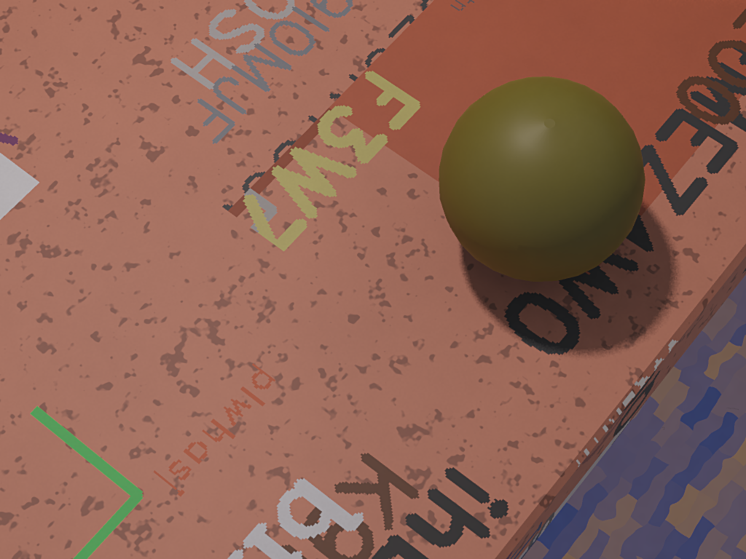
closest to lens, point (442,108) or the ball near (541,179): The ball near (541,179)
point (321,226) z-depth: 45.2 cm
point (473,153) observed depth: 40.5 cm
